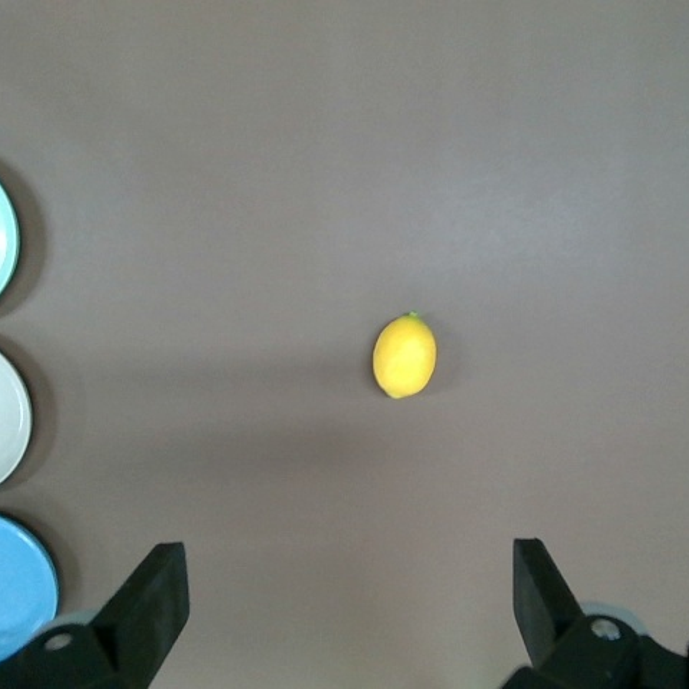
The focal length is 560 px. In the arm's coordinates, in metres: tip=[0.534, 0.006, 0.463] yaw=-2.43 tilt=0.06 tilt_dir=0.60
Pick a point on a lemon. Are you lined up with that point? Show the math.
Lemon: at (405, 348)
Where the gripper would land: (398, 361)
Offset right in the picture ≈ 0.008 m
Offset up in the picture ≈ 0.013 m
Picture right, in the arm's axes = (cos(yaw), sin(yaw)) = (cos(-2.43), sin(-2.43)) = (-0.757, -0.653)
Picture up, in the arm's axes = (-sin(yaw), cos(yaw)) = (0.653, -0.757)
Move = offset right × picture right + offset up × picture up = 0.008 × (-0.757, -0.653) + 0.013 × (0.653, -0.757) = (0.002, -0.015) m
New position = tip + move = (0.534, 0.006) + (0.002, -0.015) = (0.536, -0.009) m
Length of the move = √(0.002² + (-0.015)²) = 0.015 m
Lined up (within 0.02 m)? 0.015 < 0.02, so yes
